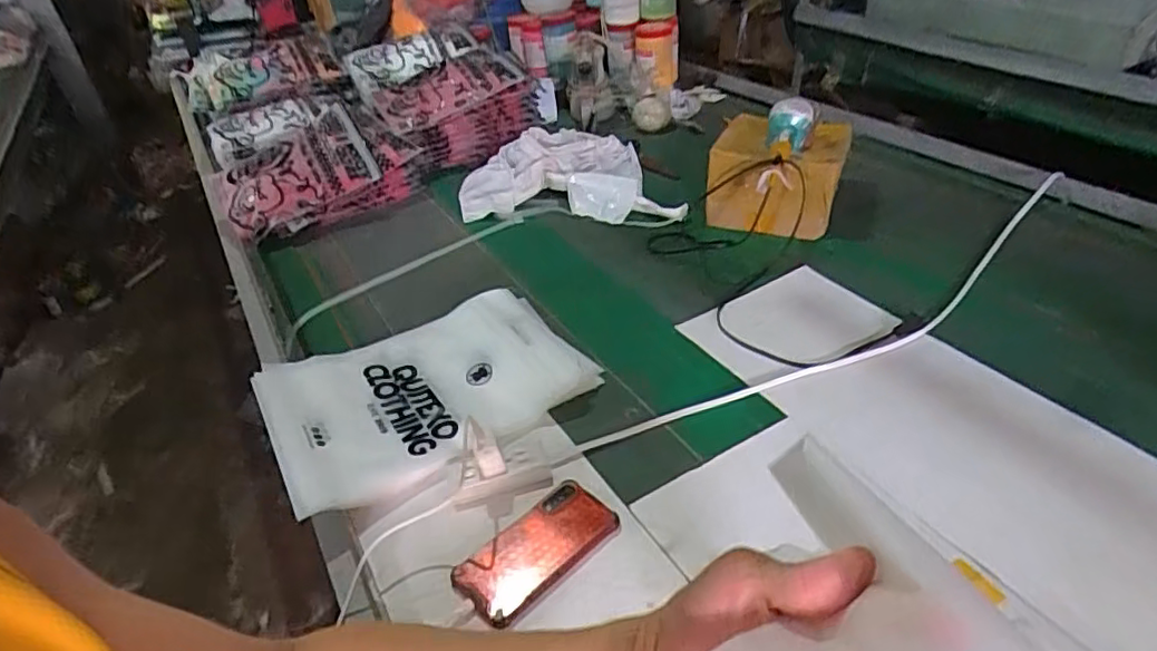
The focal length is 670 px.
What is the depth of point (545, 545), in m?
0.673
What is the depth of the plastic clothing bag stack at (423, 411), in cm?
87.7
